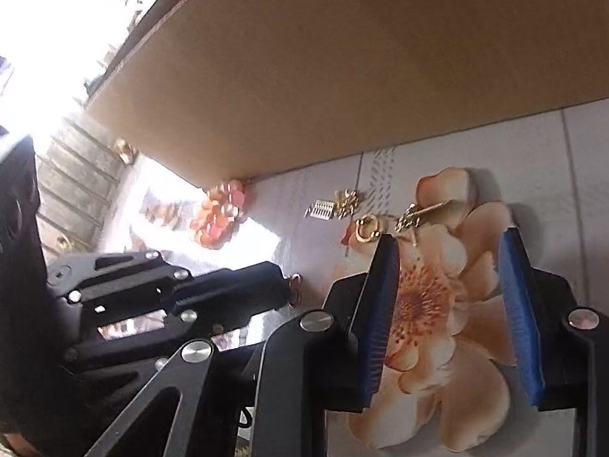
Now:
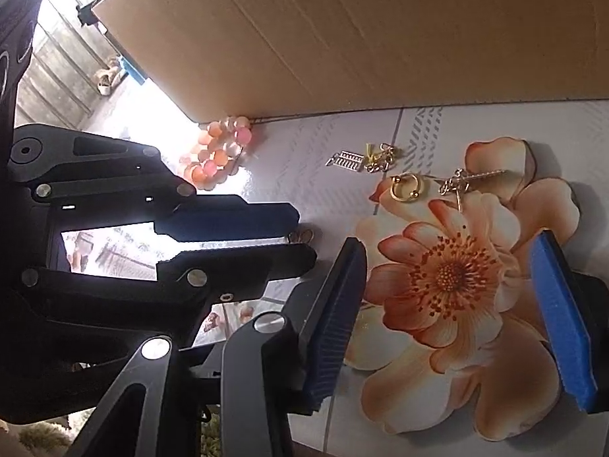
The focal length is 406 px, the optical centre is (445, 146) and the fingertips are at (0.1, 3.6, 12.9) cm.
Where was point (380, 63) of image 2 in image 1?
[327, 120]
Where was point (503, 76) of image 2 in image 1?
[436, 111]
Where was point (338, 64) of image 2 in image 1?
[294, 126]
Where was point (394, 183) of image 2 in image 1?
[359, 225]
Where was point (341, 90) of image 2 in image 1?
[308, 145]
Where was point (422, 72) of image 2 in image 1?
[364, 121]
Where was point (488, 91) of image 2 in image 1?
[428, 126]
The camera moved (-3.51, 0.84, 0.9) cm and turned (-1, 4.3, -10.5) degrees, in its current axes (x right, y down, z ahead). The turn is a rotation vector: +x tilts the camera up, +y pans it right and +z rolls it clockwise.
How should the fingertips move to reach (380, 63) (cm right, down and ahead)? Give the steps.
Match in image 1: (327, 120)
Lens distortion: small
Corrected for the turn = (327, 120) rotated by (1, -4.3, 10.5) degrees = (301, 88)
Disparity in x = 301 - 380 = -79 px
Pixels from centre = 301 - 445 = -144 px
Depth = (focal length · move right - pixels from centre · move ahead) / disparity = (406 · (-3.51) - (-144) · 0.9) / (-79) = (-1425.06 - (-129.6)) / (-79) = -1295.46 / (-79) = 16.4 cm
Right of the camera = (x - centre x) · depth / focal length = (380 - 445) · 16.4 / 406 = -2.6 cm
Down from the camera = (y - centre y) · depth / focal length = (63 - 146) · 16.4 / 406 = -3.4 cm
From the fingertips = (right, down, depth) - fingertips = (-2.6, -3.4, 16.4) - (0.1, 3.6, 12.9) = (-2.7, -7.0, 3.5) cm
Between the fingers? no
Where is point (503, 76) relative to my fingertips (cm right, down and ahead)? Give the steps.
Match in image 1: (436, 111)
Lens distortion: small
Corrected for the turn = (436, 111) rotated by (1, -4.3, 10.5) degrees = (413, 100)
Disparity in x = 413 - 503 = -90 px
Pixels from centre = 413 - 445 = -32 px
Depth = (focal length · move right - pixels from centre · move ahead) / disparity = (406 · (-3.51) - (-32) · 0.9) / (-90) = (-1425.06 - (-28.8)) / (-90) = -1396.26 / (-90) = 15.5 cm
Right of the camera = (x - centre x) · depth / focal length = (503 - 445) · 15.5 / 406 = 2.2 cm
Down from the camera = (y - centre y) · depth / focal length = (76 - 146) · 15.5 / 406 = -2.7 cm
From the fingertips = (right, down, depth) - fingertips = (2.2, -2.7, 15.5) - (0.1, 3.6, 12.9) = (2.1, -6.3, 2.6) cm
Between the fingers? no
